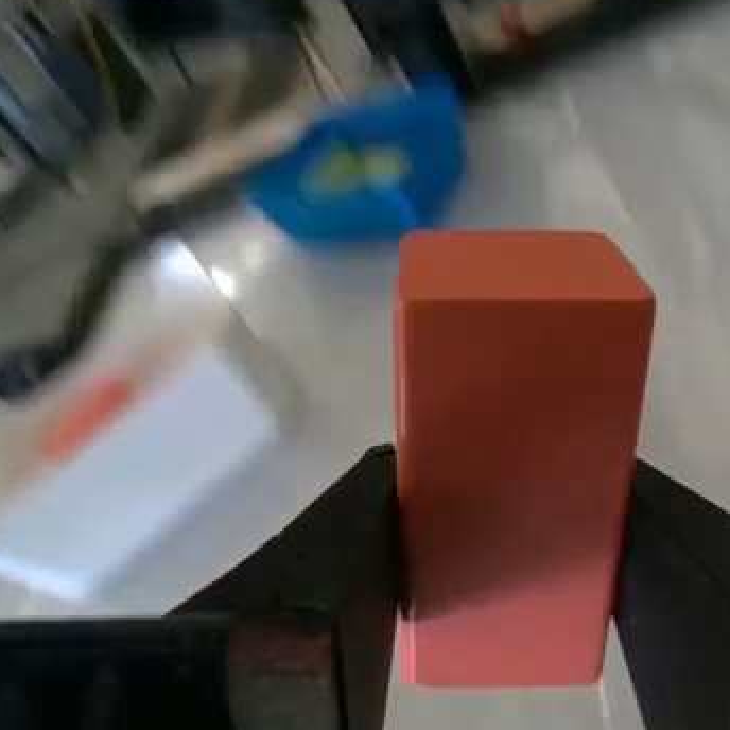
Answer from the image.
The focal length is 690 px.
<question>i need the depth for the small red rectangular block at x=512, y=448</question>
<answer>Estimated at 0.082 meters.</answer>
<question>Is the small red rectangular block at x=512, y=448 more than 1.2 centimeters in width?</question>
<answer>yes</answer>
